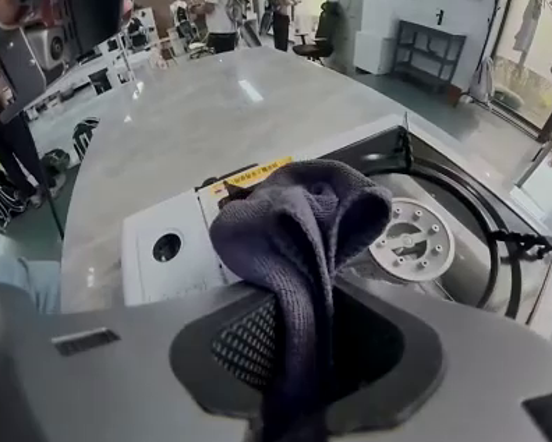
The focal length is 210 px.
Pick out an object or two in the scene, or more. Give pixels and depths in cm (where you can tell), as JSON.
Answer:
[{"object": "yellow sticker", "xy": [247, 173], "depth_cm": 18.1}, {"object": "dark grey cloth", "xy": [294, 218]}]

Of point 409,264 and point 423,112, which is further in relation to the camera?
point 423,112

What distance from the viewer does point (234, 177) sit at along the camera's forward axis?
0.180 m

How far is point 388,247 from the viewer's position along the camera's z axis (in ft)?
0.442

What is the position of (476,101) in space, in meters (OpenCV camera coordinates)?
(2.249, -1.265, 1.475)

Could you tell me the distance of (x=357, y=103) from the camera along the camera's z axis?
1.244 ft

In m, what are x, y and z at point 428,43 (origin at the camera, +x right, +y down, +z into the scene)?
(1.620, -1.874, 1.392)

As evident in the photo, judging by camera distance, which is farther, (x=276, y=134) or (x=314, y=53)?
(x=314, y=53)

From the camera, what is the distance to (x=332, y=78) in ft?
1.519

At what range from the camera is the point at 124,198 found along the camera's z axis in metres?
0.295

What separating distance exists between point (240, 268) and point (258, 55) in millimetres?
839

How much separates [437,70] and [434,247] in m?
2.812

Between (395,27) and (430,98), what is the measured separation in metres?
0.945

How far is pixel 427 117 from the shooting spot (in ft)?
4.758

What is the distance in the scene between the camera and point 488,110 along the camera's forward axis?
1407mm

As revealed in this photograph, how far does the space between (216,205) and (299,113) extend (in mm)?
295

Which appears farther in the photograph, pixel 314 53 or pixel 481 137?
pixel 314 53

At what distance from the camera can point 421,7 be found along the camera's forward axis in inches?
49.00
